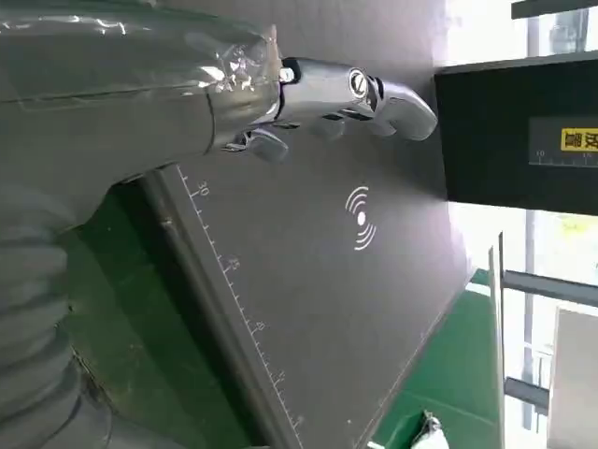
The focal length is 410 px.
Prompt: i need the depth for point column 339, row 52
a: 23.6 centimetres
b: 48.7 centimetres
c: 208.0 centimetres
d: 100.7 centimetres
Response: a

Prompt: Quick one: depth of point column 382, row 72?
a: 14.1 centimetres
b: 27.6 centimetres
c: 7.2 centimetres
d: 3.7 centimetres
Response: b

Prompt: Which object lies further away from the lens, point column 306, row 136 or point column 85, row 249?
a: point column 306, row 136
b: point column 85, row 249
Response: a

Prompt: Next, the distance between point column 90, row 362 and point column 339, row 52.
a: 8.2 centimetres
b: 20.2 centimetres
c: 5.2 centimetres
d: 12.9 centimetres
Response: b

Prompt: Tell me how far into the scene point column 90, row 362 sits, measured from the camera.
a: 17.6 centimetres
b: 30.4 centimetres
Response: a

Prompt: how far between point column 306, row 136 and point column 382, row 72
a: 22.1 centimetres
b: 9.4 centimetres
c: 14.4 centimetres
Response: b

